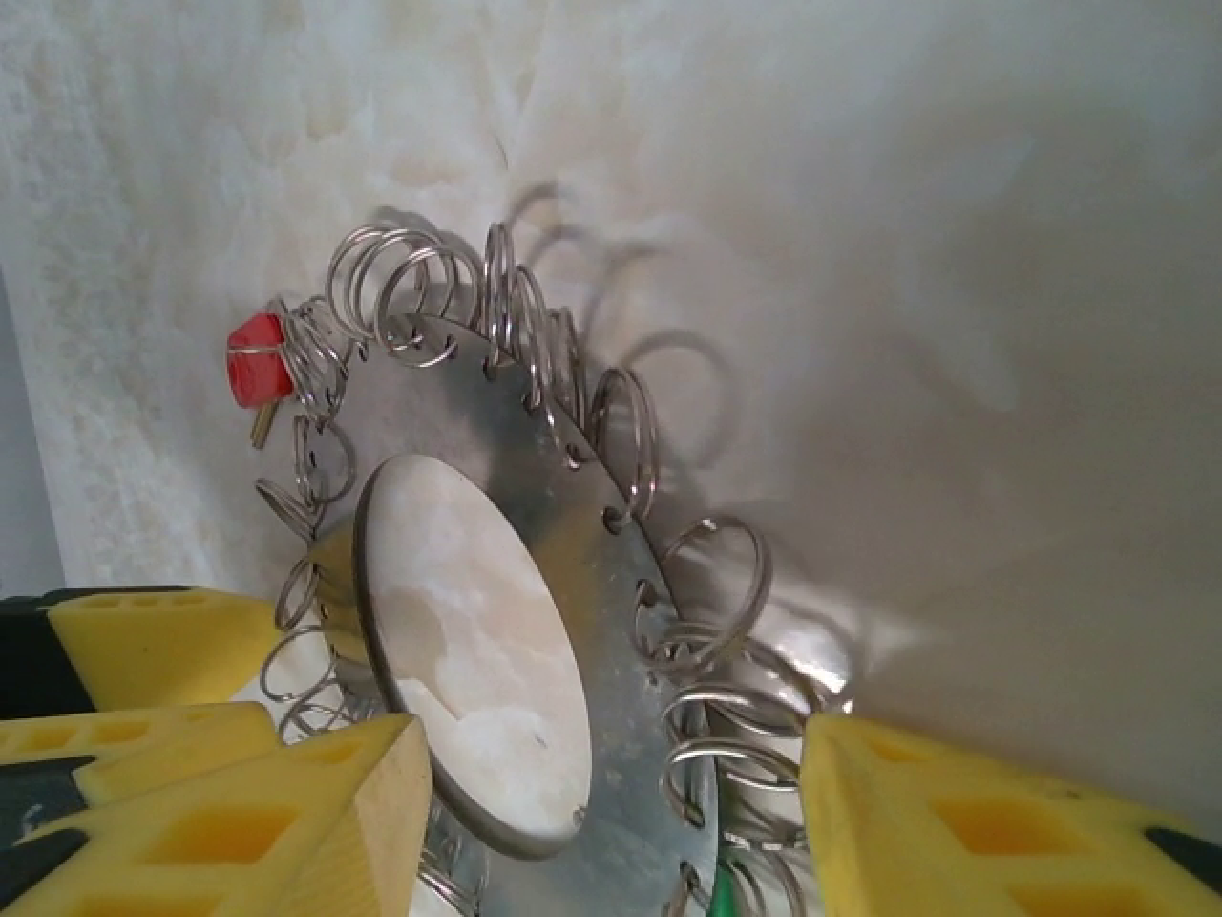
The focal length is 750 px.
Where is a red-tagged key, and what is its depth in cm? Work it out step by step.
Position in the image: (260, 381)
Edge pixels: (249, 320), (264, 403)
Span in pixels = √((264 - 249)² + (403 - 320)²) = 84 px
Real span ≈ 2.2 cm
Distance from the camera = focal length · real span / span in pixels = 750 · 2.2 / 84 = 19.6 cm
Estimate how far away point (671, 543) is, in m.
0.113
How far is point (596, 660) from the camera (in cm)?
13.0
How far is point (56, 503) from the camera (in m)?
0.525
